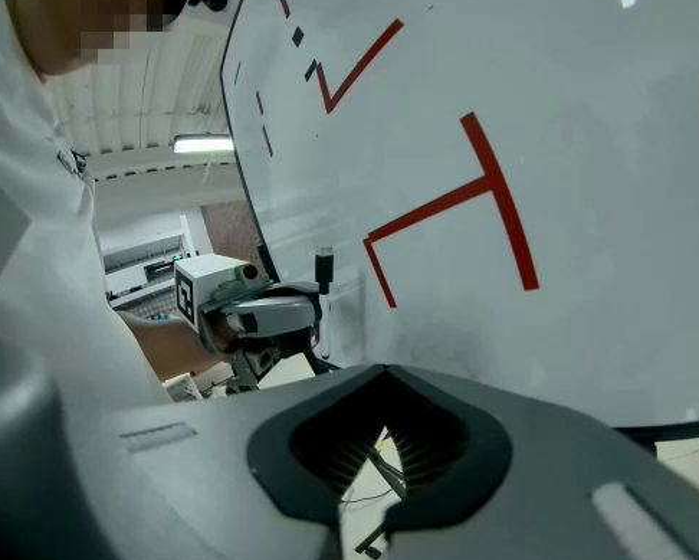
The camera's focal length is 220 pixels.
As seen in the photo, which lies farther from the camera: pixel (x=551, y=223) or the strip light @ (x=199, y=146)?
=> the strip light @ (x=199, y=146)
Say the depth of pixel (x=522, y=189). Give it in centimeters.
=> 9.5 centimeters
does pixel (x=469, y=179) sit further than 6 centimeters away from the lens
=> yes
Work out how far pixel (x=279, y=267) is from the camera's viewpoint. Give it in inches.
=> 19.5 inches
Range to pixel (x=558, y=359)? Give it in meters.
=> 0.110 meters
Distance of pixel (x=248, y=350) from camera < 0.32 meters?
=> yes
